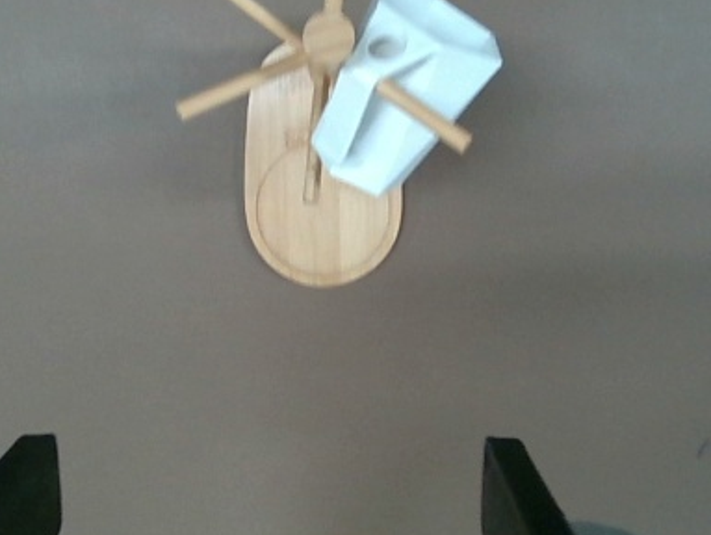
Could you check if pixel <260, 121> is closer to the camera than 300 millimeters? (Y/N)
N
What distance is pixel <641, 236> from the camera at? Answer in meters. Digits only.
0.660
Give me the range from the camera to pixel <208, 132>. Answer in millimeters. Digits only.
622
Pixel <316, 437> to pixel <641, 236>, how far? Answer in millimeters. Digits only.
349
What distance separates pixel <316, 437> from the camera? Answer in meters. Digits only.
0.687
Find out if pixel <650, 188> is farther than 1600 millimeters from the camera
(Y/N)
N
